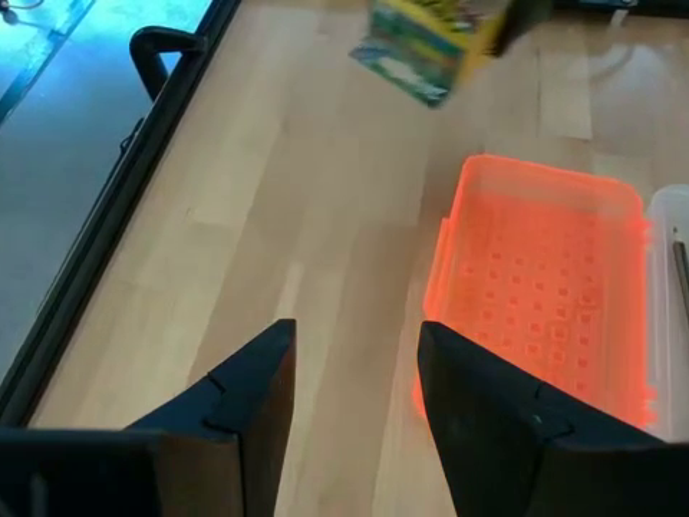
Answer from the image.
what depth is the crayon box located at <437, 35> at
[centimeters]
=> 27.3 centimeters
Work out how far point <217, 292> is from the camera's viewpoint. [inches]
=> 14.1 inches
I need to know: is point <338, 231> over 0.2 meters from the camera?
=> Yep
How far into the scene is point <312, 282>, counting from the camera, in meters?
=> 0.361 meters
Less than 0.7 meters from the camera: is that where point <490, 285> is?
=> Yep
